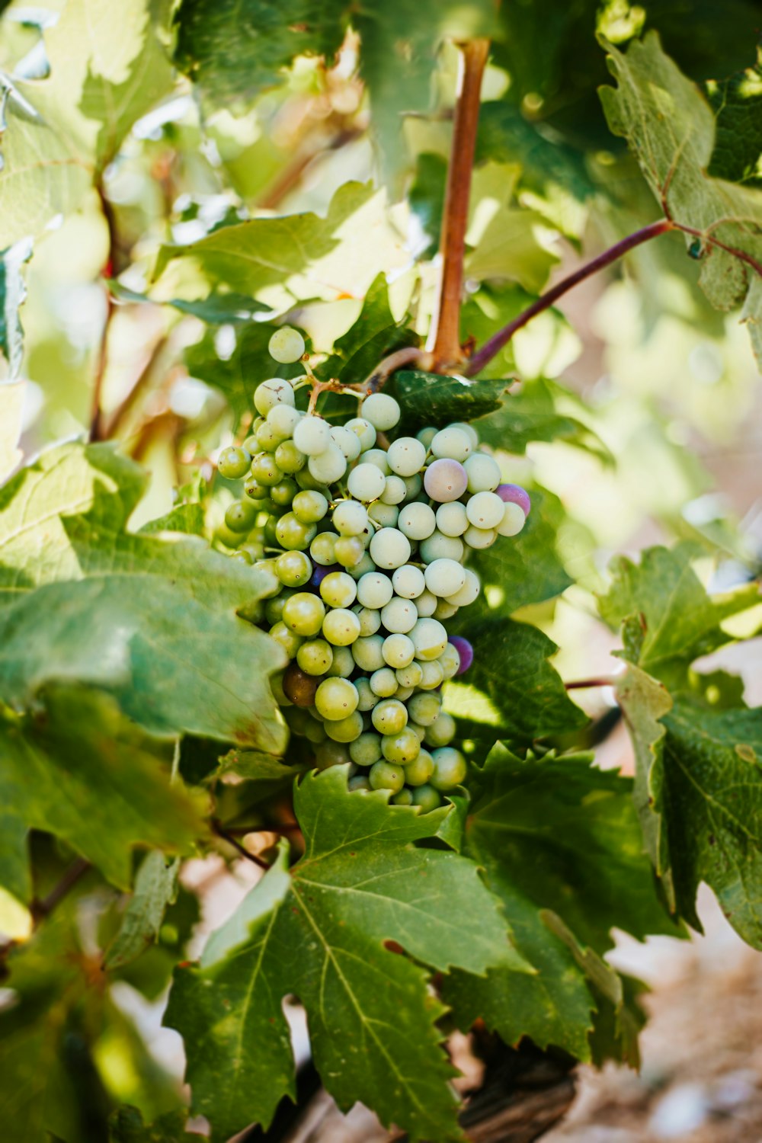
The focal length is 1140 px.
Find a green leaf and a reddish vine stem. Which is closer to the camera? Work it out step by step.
Green leaf: at (144, 910), depth ≈ 37.9 cm
Reddish vine stem: at (458, 206), depth ≈ 43.8 cm
Comparison: 37.9 < 43.8
Answer: green leaf
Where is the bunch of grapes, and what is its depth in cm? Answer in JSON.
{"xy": [369, 575], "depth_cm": 34.9}
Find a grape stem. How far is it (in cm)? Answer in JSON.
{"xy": [563, 289], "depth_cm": 43.1}
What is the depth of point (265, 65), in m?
0.447
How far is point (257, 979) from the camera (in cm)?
37.2
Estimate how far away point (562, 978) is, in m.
0.393
